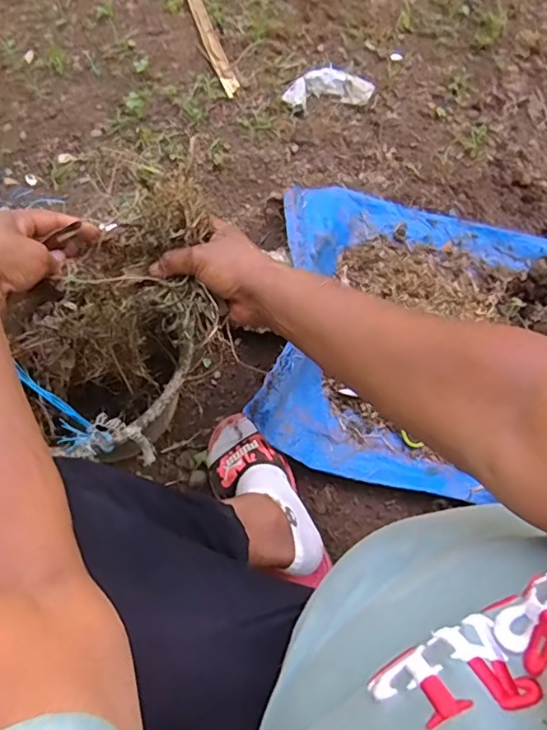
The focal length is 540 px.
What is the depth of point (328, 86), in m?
1.040
